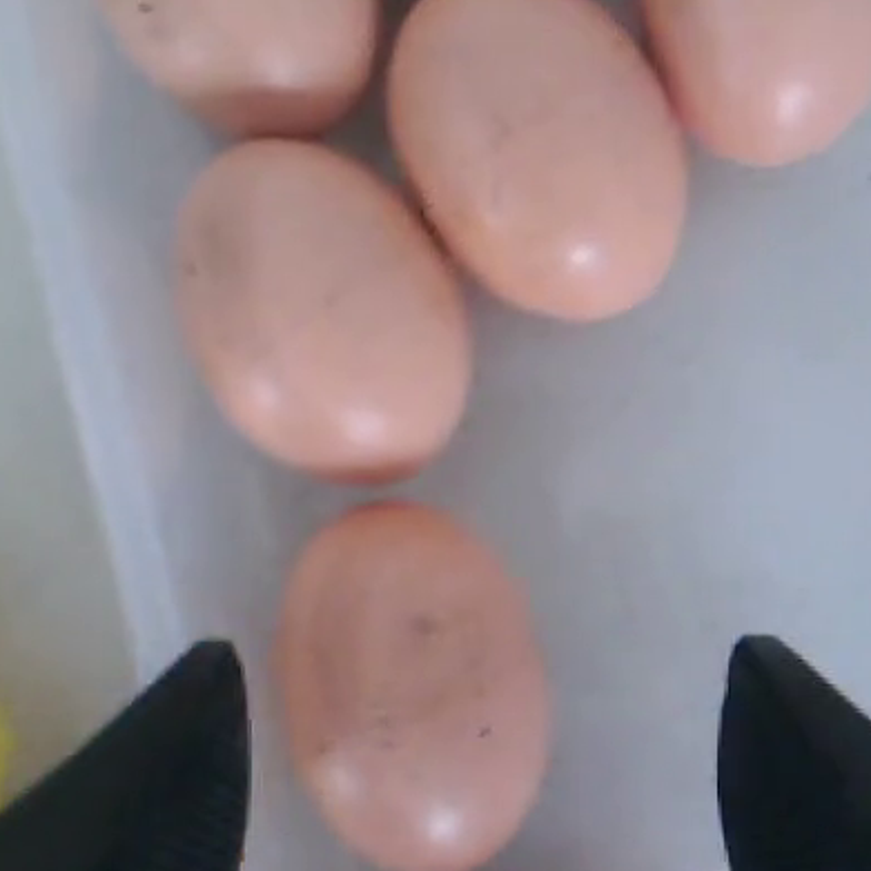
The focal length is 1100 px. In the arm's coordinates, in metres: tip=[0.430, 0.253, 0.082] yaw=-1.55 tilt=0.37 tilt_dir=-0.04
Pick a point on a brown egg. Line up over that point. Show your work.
Brown egg: at (408, 653)
Spot straight below the gripper: (474, 642)
Gap right in the picture ≈ -0.010 m
Gap up in the picture ≈ -0.002 m
Picture right, in the arm's axes = (cos(yaw), sin(yaw)) = (cos(-1.55), sin(-1.55)) = (0.021, -1.000)
Picture up, in the arm's axes = (-sin(yaw), cos(yaw)) = (1.000, 0.021)
Move = gap right · picture right + gap up · picture up = -0.010 · (0.021, -1.000) + (-0.002) · (1.000, 0.021) = (-0.002, 0.010) m
Target = tip + move = (0.430, 0.253) + (-0.002, 0.010) = (0.428, 0.263) m
Length of the move = √((-0.002)² + 0.010²) = 0.010 m
Lined up to begin with (within 0.02 m)? 0.010 < 0.02, so yes
